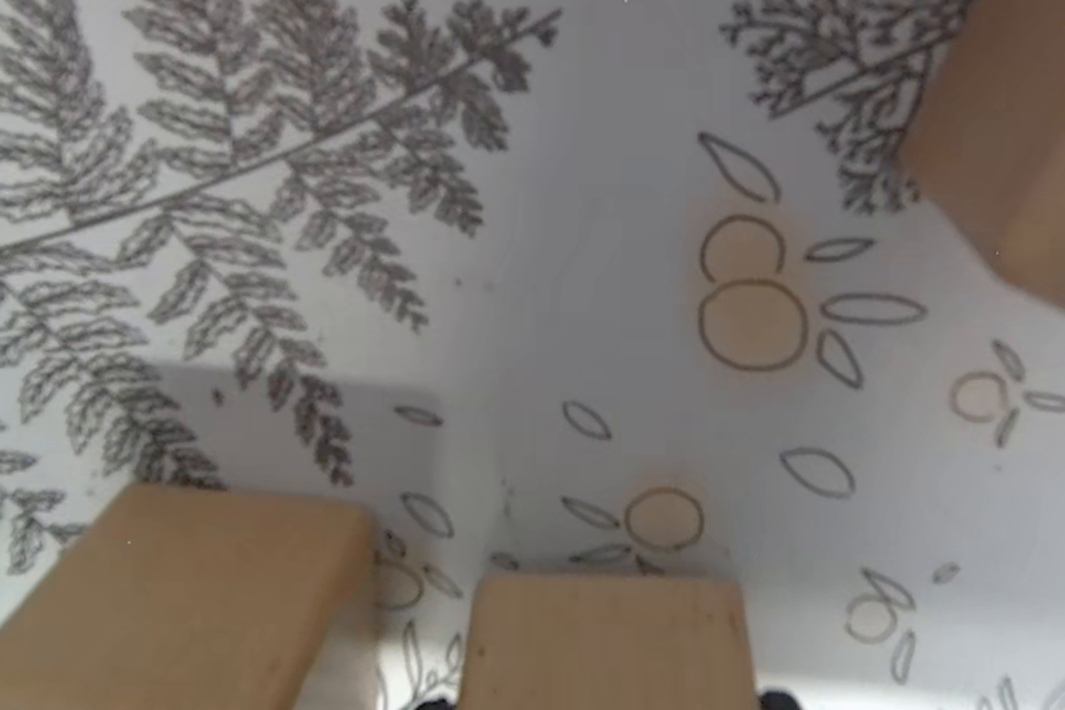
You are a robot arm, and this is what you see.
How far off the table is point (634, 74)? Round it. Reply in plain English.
Measured up from the table, point (634, 74) is at 0 centimeters.

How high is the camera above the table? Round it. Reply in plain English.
The camera is 8 centimeters above the table.

